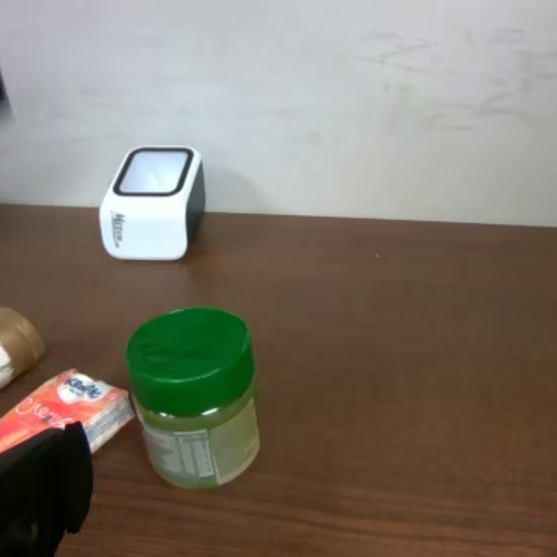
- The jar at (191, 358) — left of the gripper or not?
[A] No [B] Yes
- B
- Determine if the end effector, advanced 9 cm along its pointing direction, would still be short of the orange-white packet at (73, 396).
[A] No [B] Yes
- B
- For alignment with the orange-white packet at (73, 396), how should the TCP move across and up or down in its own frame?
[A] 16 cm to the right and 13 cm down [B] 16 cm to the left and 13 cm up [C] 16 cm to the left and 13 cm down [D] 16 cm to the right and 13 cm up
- C
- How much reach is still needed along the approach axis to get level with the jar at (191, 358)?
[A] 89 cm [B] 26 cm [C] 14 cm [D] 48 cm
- C
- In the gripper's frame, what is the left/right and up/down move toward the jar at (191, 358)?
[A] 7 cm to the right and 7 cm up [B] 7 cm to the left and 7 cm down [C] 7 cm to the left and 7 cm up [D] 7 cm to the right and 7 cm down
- B
